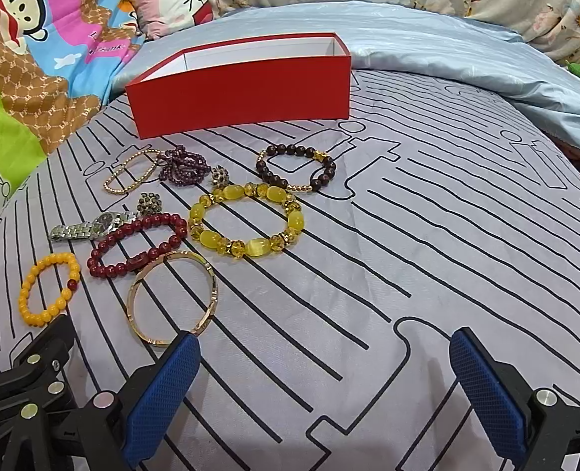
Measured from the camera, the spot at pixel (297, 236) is 183 mm away.
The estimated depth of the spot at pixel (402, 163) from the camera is 229 mm.
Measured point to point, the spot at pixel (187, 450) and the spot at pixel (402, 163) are 235 mm apart.
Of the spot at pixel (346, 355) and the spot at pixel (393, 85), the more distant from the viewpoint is the spot at pixel (393, 85).
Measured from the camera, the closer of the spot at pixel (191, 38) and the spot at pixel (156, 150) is the spot at pixel (156, 150).
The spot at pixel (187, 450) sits 101 mm from the camera.
